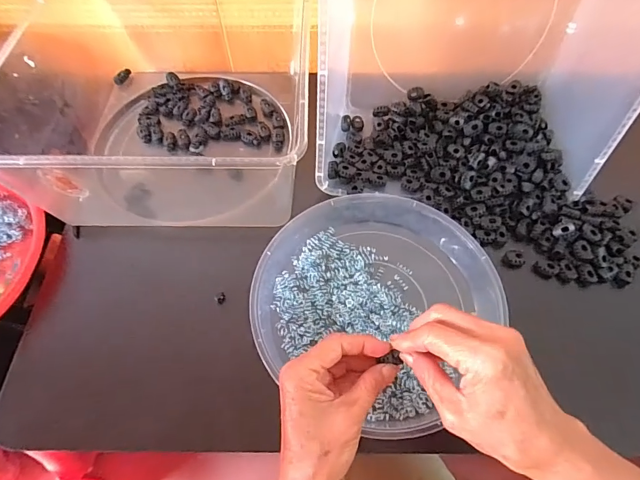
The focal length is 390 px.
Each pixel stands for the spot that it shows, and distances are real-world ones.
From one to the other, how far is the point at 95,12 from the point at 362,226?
0.45 metres

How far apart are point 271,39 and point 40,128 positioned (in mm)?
314

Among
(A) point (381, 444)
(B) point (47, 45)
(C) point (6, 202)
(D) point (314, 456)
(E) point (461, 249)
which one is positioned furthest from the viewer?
(B) point (47, 45)

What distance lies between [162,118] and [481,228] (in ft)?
1.44

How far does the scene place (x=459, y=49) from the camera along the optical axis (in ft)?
1.59

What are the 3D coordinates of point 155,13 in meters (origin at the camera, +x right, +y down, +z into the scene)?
(-0.216, -0.298, 0.510)

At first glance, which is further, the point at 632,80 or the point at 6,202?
the point at 6,202

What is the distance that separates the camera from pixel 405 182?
0.47 meters

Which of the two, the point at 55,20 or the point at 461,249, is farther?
the point at 55,20

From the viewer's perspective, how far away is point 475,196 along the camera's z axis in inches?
17.48

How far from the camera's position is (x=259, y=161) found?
1.028 ft

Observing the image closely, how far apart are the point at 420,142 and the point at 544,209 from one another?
0.16 meters

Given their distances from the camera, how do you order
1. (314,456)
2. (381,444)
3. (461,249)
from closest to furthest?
(314,456) → (381,444) → (461,249)

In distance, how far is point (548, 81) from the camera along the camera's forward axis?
1.568 ft

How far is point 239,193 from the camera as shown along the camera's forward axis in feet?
1.64

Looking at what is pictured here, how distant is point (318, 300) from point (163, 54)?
43.3cm

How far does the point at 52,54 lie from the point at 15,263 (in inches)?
11.26

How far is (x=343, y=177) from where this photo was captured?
1.519ft

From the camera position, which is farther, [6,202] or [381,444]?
[6,202]

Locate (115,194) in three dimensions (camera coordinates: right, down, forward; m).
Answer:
(-0.243, -0.054, 0.463)

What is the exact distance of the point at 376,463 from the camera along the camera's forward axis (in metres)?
0.47

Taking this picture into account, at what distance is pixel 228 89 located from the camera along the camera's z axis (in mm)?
552

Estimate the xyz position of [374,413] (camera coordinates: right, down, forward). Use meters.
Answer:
(0.048, 0.153, 0.343)
